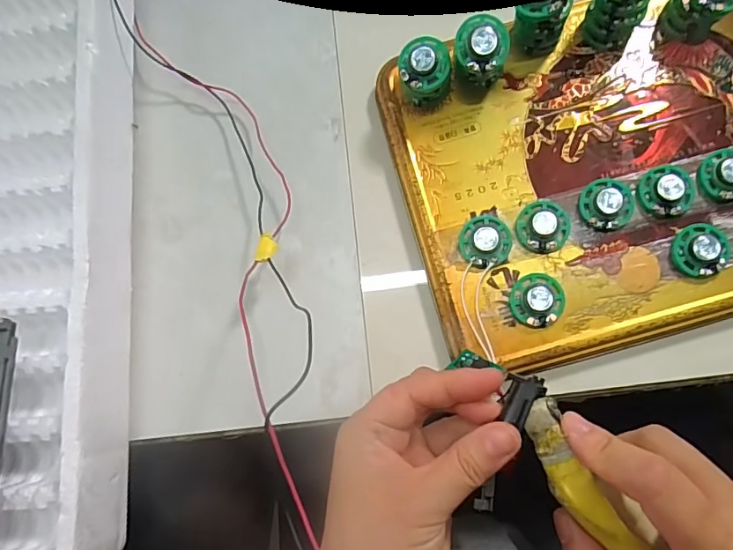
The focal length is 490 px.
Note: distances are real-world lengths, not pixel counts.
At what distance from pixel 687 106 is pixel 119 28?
0.331 m

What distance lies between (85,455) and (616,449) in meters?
0.240

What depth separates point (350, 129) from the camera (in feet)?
0.997

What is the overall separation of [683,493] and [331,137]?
0.250 m

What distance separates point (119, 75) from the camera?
304 millimetres

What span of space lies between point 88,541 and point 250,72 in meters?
0.267

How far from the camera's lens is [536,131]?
0.889 feet

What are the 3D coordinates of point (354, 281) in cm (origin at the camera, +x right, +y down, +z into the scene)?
(-0.6, 0.4, 28.7)

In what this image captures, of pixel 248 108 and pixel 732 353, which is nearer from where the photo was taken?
pixel 732 353

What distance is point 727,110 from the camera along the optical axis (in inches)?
10.16

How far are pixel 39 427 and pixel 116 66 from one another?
0.204 metres

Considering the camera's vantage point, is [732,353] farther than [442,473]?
Yes

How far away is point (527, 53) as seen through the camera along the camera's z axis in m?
0.279

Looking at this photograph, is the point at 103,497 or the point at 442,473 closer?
the point at 442,473

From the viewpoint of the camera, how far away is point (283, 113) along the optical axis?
30.8 cm

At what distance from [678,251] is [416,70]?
0.167m

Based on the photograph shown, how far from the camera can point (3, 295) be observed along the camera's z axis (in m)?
0.311

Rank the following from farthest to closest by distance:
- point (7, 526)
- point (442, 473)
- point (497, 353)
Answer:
point (7, 526), point (497, 353), point (442, 473)

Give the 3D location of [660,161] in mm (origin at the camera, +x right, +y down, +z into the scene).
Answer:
(160, -62, 257)

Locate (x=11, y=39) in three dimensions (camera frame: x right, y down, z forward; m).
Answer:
(-0.206, -0.137, 0.310)

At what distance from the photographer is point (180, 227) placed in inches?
12.09

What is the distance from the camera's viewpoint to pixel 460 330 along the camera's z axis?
0.844ft

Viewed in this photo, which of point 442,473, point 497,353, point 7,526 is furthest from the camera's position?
point 7,526
